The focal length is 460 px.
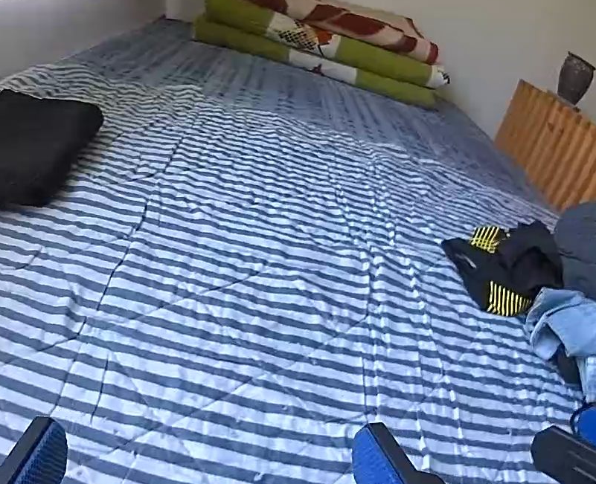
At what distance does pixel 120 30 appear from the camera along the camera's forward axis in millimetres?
1338

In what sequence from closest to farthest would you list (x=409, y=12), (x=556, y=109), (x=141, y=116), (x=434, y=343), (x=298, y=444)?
(x=298, y=444), (x=434, y=343), (x=141, y=116), (x=556, y=109), (x=409, y=12)

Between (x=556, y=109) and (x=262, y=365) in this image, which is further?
(x=556, y=109)

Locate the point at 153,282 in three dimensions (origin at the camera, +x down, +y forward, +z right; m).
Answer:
(0.038, 0.421, -0.137)

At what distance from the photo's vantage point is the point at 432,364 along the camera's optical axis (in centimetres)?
45.3

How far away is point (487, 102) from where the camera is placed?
81.11 inches

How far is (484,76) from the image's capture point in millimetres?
2005

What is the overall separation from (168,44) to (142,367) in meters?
1.318

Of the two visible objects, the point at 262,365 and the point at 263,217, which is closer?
the point at 262,365

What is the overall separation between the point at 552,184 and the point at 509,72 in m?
1.004

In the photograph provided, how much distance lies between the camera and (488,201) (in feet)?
3.055

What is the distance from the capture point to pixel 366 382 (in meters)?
0.404

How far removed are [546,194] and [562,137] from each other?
193 mm

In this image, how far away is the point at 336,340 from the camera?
1.437 ft

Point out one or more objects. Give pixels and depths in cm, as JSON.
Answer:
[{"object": "vase", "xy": [575, 75], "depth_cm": 138.2}, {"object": "striped bed", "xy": [207, 276], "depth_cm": 45.7}]

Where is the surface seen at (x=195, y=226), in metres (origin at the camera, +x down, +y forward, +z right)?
(-0.019, 0.520, -0.118)

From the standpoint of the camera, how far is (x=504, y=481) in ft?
1.152

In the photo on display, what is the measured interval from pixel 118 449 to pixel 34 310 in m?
0.154
